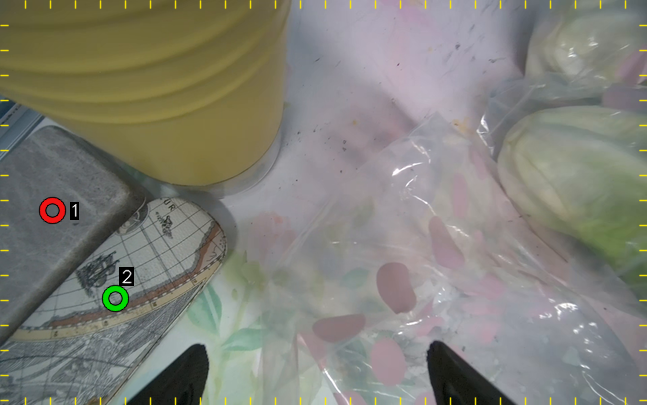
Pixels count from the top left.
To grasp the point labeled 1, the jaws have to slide left.
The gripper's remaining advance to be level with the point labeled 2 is 35 mm.
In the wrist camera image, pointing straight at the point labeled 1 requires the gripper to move up.
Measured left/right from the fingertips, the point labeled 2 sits 116 mm to the left.
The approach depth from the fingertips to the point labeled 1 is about 56 mm.
